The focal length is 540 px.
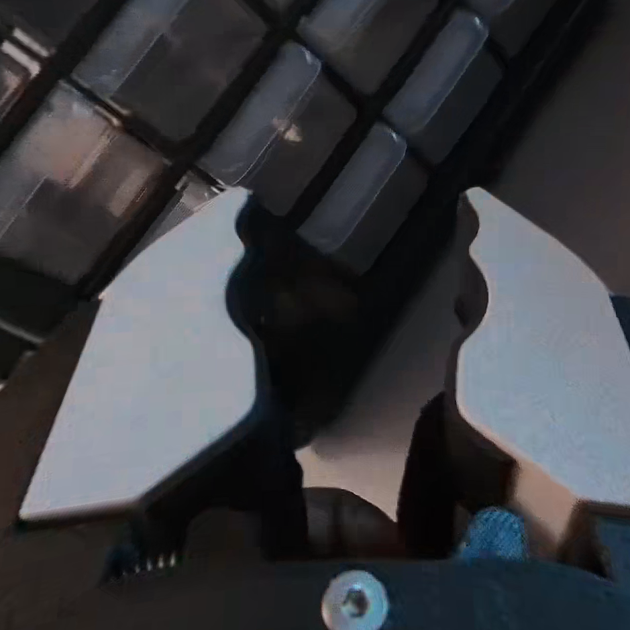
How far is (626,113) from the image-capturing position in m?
0.19

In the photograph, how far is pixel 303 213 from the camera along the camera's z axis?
0.21 meters

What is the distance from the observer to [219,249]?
10.4 centimetres

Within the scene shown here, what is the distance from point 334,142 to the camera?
0.20 metres

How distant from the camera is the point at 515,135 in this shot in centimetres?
22.8

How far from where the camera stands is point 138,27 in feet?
0.52

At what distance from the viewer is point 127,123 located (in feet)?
0.57

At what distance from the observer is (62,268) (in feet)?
0.60

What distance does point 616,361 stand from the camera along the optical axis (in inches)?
3.05
